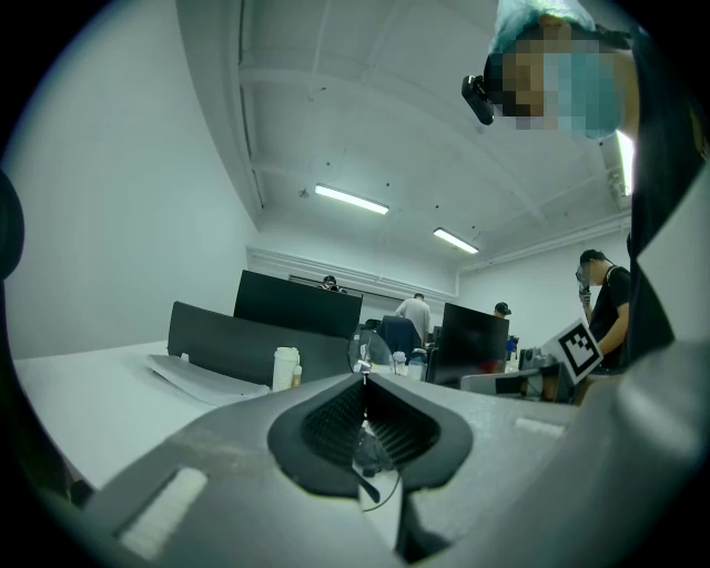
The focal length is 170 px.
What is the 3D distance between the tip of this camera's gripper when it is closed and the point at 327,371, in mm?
599

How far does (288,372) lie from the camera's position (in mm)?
508

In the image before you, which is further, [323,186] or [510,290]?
[510,290]

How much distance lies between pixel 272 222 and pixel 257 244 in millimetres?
598

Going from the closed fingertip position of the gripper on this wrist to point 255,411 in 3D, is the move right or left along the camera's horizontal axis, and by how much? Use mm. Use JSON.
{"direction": "left", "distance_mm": 51}

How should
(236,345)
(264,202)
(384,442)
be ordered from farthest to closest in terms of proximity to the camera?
(264,202)
(236,345)
(384,442)

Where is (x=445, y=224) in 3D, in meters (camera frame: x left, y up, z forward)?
(-1.840, 1.315, 3.187)

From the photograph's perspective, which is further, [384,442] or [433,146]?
[433,146]

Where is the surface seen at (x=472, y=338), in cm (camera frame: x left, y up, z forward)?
(-52.3, -24.0, 66.6)

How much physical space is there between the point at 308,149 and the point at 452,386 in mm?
3231

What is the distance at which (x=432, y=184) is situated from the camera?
2384 mm

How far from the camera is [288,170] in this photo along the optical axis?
2392 millimetres

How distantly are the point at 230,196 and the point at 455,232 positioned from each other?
13.953 feet

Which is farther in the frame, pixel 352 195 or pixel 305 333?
pixel 352 195

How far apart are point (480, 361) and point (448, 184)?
2.735 m

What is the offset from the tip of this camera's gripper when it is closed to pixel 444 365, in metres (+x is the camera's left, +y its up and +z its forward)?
(-0.342, -0.267, 0.491)

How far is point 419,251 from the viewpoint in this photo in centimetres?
409.7

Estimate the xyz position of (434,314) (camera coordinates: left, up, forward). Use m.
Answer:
(-1.899, -0.694, 3.941)

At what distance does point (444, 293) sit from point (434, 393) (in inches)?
164.75

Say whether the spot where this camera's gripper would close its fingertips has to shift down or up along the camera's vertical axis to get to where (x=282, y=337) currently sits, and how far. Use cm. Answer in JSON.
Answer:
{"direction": "down", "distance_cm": 14.2}

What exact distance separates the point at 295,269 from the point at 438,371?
330.4 centimetres

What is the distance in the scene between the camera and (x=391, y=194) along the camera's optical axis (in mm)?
2782

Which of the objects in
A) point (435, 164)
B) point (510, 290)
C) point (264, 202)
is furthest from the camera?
point (264, 202)

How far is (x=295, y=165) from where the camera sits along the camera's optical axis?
242.9 cm

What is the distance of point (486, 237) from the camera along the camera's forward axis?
10.396ft

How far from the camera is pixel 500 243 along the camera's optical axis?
10.180 ft

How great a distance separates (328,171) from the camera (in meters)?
2.514
